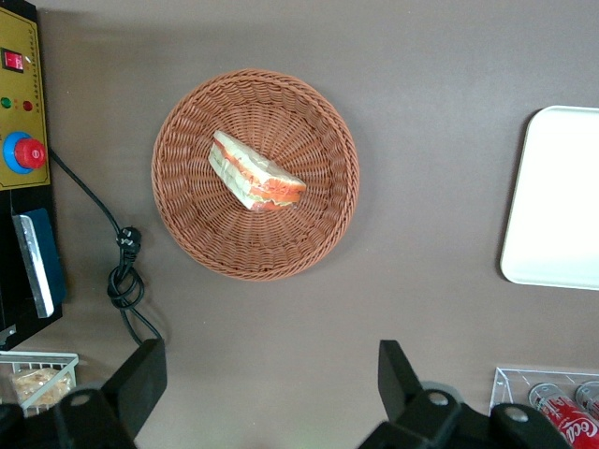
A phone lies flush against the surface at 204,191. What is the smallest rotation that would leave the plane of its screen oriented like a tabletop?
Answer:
3°
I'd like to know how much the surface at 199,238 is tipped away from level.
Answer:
58°
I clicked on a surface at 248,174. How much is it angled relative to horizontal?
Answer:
40°
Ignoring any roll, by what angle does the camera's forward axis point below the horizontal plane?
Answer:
78°
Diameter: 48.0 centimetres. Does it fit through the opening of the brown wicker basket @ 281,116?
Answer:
no
